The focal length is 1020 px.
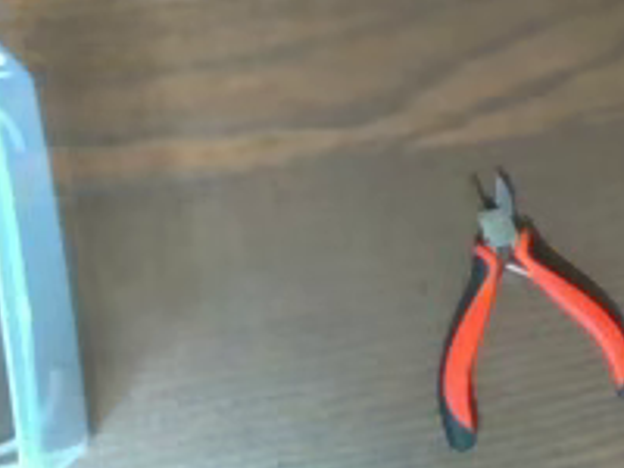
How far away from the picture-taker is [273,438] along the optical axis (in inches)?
16.72

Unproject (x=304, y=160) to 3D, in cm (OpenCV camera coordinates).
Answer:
(-0.2, -3.1, 43.2)

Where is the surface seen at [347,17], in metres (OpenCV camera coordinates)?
(0.017, -0.094, 0.434)

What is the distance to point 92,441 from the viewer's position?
1.416 feet

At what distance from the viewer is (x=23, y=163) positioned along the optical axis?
1.384 ft

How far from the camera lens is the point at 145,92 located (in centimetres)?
43.9

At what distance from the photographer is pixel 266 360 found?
42.7 cm

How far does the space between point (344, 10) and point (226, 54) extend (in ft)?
0.176

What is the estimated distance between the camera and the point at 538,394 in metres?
0.417

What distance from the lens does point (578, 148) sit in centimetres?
42.3

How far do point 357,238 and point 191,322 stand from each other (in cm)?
7.5

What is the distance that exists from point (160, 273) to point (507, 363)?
0.148m

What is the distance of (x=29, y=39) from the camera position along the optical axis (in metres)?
0.444

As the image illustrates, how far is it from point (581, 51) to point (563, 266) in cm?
9.4

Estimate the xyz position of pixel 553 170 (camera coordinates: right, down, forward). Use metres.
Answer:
(0.104, -0.027, 0.423)

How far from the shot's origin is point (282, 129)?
17.05 inches
